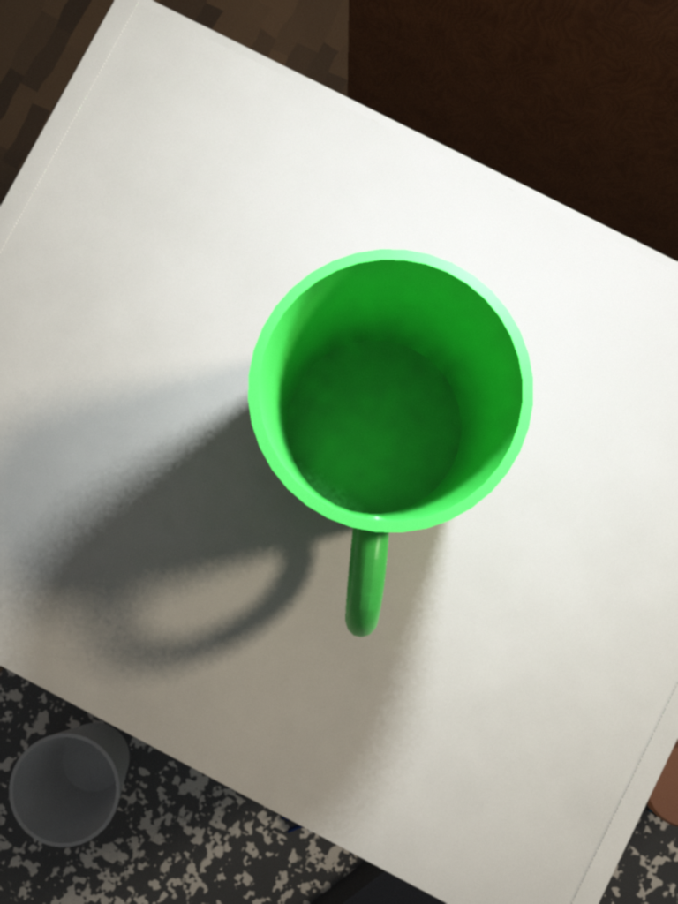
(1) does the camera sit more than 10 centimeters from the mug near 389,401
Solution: yes
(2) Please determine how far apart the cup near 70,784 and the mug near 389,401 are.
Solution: roughly 54.4 centimeters
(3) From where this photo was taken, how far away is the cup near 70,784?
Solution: roughly 67.7 centimeters
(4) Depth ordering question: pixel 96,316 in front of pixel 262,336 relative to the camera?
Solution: no
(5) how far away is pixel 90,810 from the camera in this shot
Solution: roughly 64.9 centimeters
